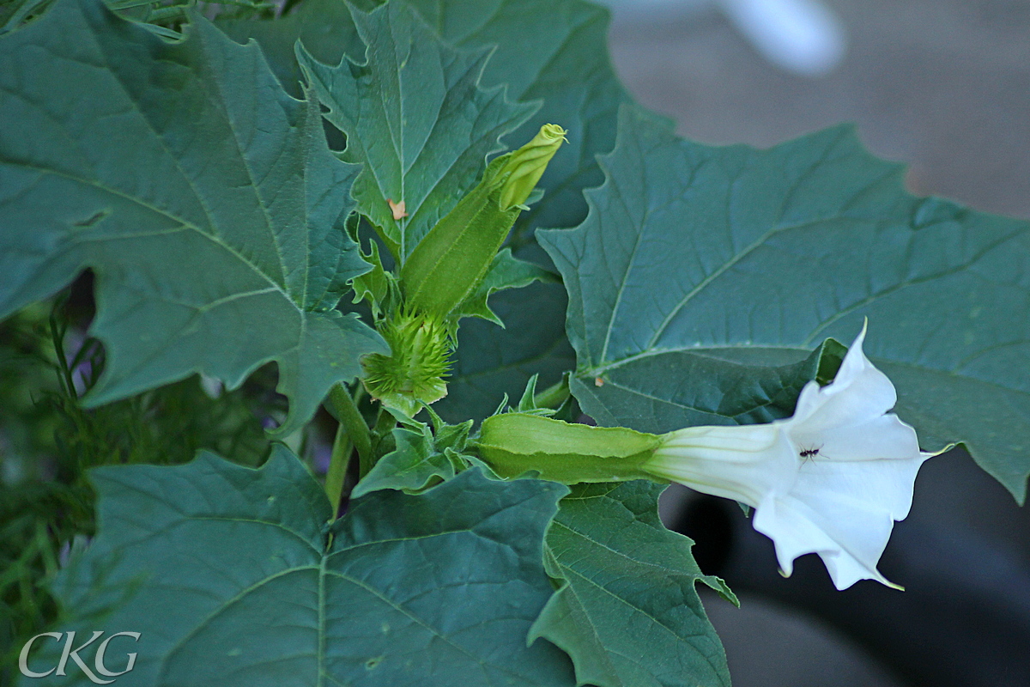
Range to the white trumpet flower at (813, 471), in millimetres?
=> Looks like 253 millimetres.
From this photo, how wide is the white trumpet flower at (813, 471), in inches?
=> Best guess: 2.0 inches.
